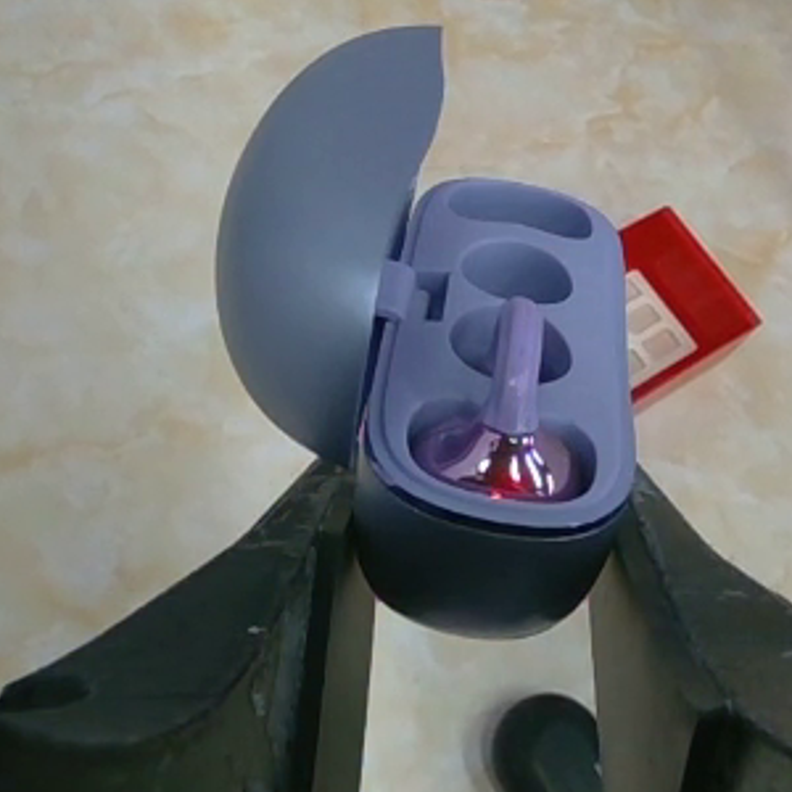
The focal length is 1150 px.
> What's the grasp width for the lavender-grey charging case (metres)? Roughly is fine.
0.05 m
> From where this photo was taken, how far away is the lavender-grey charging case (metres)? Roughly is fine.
0.11 m
